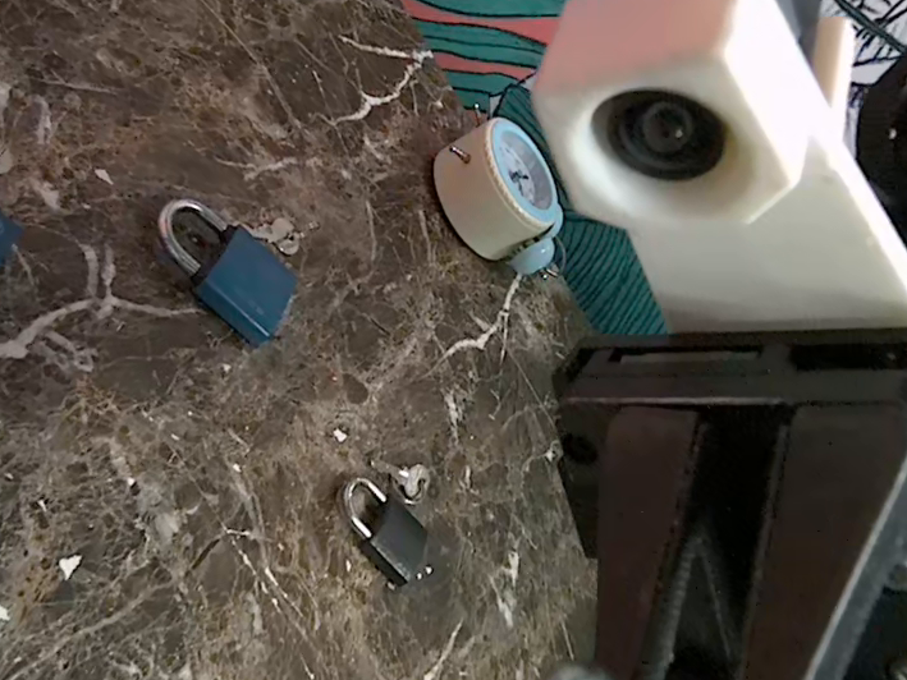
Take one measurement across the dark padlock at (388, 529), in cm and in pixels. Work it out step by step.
Real span ≈ 5.6 cm
Edge pixels: (353, 479), (421, 576)
Span in the image = √((421 - 353)² + (576 - 479)²) = 118 px
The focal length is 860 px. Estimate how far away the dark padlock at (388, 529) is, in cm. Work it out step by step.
Depth = focal length × real span / span in the image = 860 × 5.6 / 118 = 40.8 cm
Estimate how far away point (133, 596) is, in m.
0.315
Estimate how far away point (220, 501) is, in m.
0.360
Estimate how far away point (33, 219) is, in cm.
35.0
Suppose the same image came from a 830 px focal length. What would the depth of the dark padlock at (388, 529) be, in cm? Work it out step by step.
Depth = focal length × real span / span in the image = 830 × 5.6 / 118 = 39.4 cm
